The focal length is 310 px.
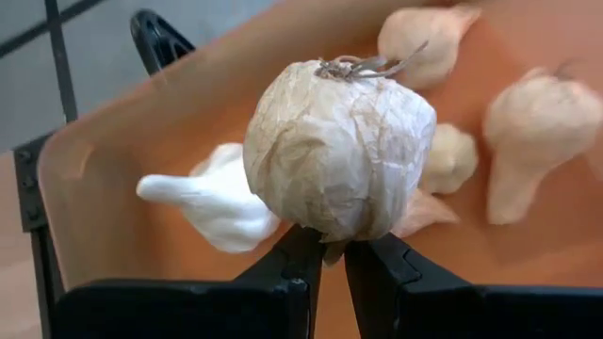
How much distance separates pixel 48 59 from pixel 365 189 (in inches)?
77.70

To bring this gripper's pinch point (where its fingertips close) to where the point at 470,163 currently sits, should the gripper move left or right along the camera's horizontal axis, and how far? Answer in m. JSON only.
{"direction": "right", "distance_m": 0.069}

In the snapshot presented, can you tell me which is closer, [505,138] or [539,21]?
[505,138]

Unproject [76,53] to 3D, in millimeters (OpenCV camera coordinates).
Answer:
(-1086, -571, 1441)

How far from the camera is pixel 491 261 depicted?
6.01 inches

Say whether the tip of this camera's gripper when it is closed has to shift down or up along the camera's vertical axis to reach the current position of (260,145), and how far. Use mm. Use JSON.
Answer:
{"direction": "up", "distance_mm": 26}

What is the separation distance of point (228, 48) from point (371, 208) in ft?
0.35

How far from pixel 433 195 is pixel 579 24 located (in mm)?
120

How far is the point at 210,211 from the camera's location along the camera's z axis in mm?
151

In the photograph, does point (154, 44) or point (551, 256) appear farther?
point (154, 44)

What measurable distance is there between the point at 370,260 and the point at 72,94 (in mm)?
1779

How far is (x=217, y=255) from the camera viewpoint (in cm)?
18.8

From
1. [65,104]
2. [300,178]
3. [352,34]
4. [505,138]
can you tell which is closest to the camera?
[300,178]

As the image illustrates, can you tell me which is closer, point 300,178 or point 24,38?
point 300,178

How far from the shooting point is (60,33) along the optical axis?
1.49m

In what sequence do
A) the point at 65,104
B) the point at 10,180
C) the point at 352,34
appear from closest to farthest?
the point at 352,34 < the point at 10,180 < the point at 65,104

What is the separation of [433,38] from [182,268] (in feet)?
0.62

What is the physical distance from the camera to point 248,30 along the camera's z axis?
0.14 metres

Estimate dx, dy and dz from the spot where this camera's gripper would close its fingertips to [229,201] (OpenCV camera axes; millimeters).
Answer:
(-47, -5, 41)

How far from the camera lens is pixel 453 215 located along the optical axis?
0.16 meters

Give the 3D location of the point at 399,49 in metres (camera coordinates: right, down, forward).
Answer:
(0.045, -0.059, 0.146)

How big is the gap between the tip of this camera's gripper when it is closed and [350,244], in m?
0.02

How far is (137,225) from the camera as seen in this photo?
18.7 cm

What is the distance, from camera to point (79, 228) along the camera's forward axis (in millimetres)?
149

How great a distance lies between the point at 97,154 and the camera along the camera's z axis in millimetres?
165

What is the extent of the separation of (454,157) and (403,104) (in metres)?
0.08

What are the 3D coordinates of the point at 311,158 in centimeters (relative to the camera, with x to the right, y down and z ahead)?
(0.2, -0.3, 7.4)
